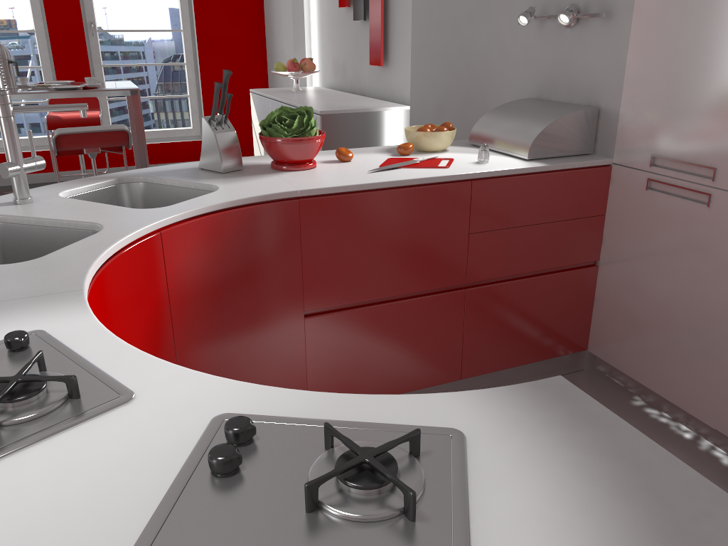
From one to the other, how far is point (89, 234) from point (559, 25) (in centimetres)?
191

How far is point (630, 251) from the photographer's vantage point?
230cm

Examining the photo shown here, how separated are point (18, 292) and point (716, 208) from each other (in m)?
1.91

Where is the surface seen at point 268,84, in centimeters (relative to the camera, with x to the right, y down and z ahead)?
(-99, -195, 655)

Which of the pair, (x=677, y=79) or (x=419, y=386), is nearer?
(x=677, y=79)

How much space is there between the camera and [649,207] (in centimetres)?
219

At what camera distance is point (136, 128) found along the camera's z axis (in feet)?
13.5

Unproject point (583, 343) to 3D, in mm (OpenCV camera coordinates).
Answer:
(892, 288, 2564)

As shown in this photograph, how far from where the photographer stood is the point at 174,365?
883 millimetres

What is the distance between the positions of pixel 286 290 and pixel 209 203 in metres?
0.39

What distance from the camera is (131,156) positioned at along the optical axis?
20.5ft

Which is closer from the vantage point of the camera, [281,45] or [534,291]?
[534,291]

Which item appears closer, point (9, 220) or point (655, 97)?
point (9, 220)

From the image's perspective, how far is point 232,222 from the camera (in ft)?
5.86

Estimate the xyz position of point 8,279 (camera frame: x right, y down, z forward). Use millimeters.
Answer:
(-679, 12, 1203)

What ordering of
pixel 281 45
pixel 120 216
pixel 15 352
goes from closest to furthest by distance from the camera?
pixel 15 352 < pixel 120 216 < pixel 281 45

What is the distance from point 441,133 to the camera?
239 centimetres

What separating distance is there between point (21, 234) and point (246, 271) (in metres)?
0.59

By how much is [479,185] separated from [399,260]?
0.37 m

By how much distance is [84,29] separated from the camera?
19.2 feet

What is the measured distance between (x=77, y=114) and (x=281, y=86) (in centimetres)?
196

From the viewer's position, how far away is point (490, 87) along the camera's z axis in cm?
295

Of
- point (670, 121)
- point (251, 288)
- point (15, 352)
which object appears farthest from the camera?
point (670, 121)
